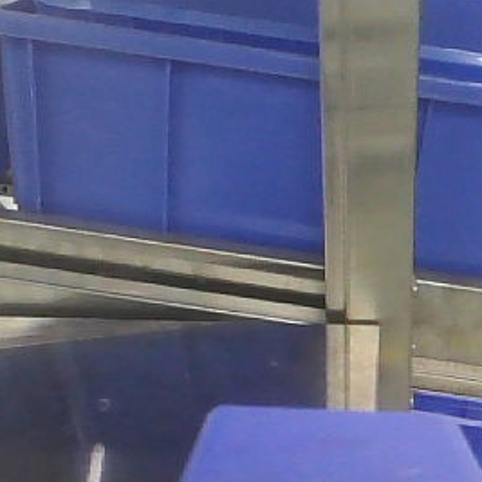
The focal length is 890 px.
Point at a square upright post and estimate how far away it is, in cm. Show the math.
Pixel: (369, 163)
Edges: (324, 187), (414, 187)
Apparent size = 414 - 324 = 90 px
Actual size ≈ 6.3 cm
Depth = focal length × actual size / apparent size = 890 × 6.3 / 90 = 62.3 cm
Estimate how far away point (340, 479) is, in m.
0.102
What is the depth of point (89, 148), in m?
0.685
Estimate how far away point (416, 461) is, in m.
0.107
